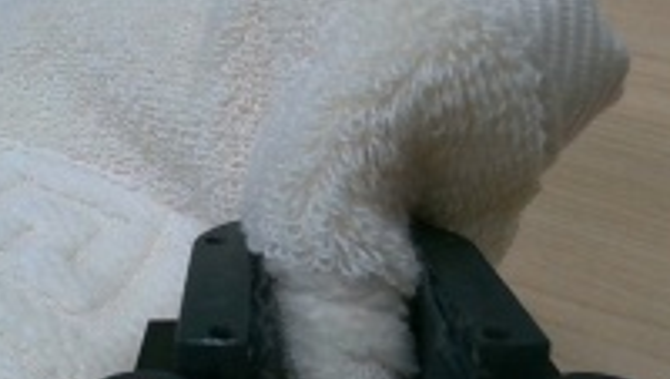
<question>What's the depth of the spot at pixel 95,202 in this frame? Roughly is fine.</question>
<answer>approximately 114 millimeters</answer>
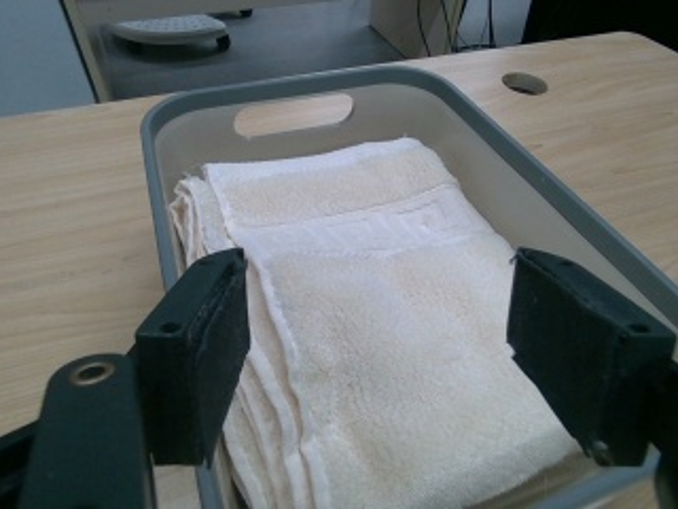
<question>What's the depth of the spot at pixel 520,450 in this frame? Roughly is fine.</question>
<answer>approximately 171 millimeters</answer>
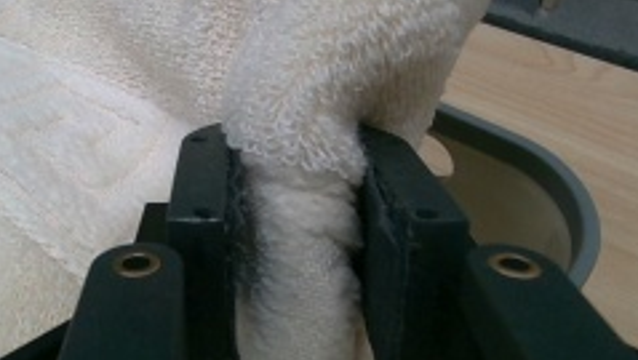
<question>What's the depth of the spot at pixel 329,180 in this frame? Roughly is fine.</question>
<answer>approximately 89 millimeters</answer>
